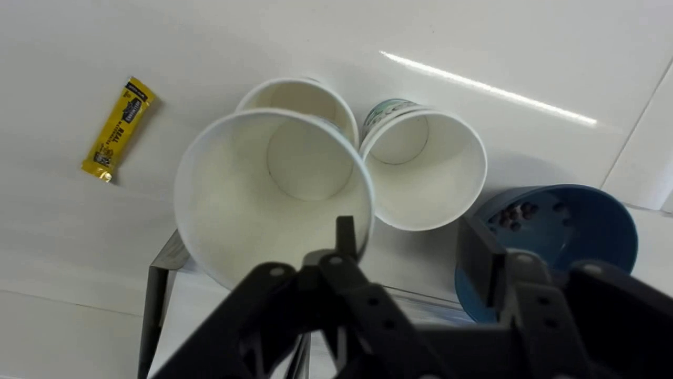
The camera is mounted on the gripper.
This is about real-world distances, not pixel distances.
- how far point <476, 57> from point <322, 76>
A rough figure will do.
- 14cm
- How far does point <11, 30> lie from the point of view of this shot? A rough figure will do.
- 33cm
- Depth reading at point <476, 57>? A rough figure will do.
- 35cm
- How far is point <322, 76> from where the picture was taken? A rough figure will do.
- 35cm
- If I'm looking through this camera, how far away is point <173, 95>? A rough figure will do.
- 36cm
- How far back from the lens is point <137, 354>? A rough figure will do.
- 48cm
